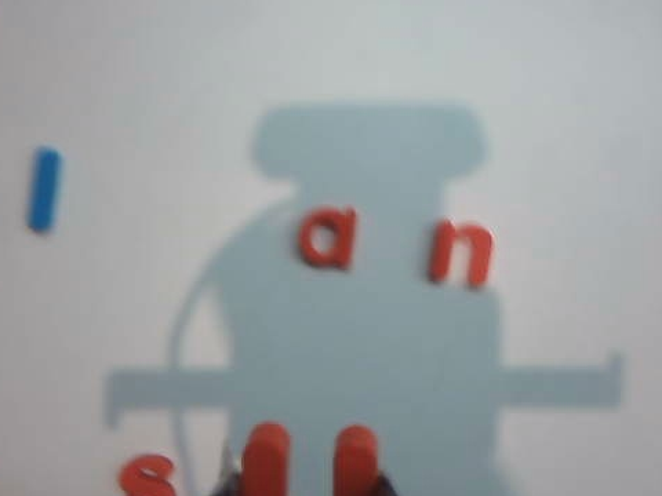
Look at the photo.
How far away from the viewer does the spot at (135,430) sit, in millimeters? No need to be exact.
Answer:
239
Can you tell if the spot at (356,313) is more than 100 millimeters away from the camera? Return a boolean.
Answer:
true
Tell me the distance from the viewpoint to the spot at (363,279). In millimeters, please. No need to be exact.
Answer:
237
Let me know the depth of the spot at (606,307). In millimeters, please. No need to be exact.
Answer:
232
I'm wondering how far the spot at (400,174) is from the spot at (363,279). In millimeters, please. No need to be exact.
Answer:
42
